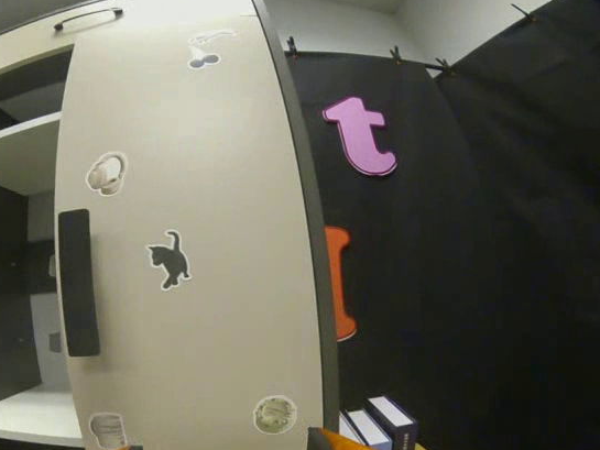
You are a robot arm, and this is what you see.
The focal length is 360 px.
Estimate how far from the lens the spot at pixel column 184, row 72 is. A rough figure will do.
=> Seen from the camera, the spot at pixel column 184, row 72 lies at a depth of 38 cm.
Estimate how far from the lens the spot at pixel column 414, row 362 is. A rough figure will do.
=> Seen from the camera, the spot at pixel column 414, row 362 lies at a depth of 86 cm.
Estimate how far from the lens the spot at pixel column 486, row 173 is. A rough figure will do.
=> Seen from the camera, the spot at pixel column 486, row 173 lies at a depth of 98 cm.
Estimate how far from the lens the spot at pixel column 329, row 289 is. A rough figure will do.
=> Seen from the camera, the spot at pixel column 329, row 289 lies at a depth of 35 cm.
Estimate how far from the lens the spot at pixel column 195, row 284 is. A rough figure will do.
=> Seen from the camera, the spot at pixel column 195, row 284 lies at a depth of 32 cm.
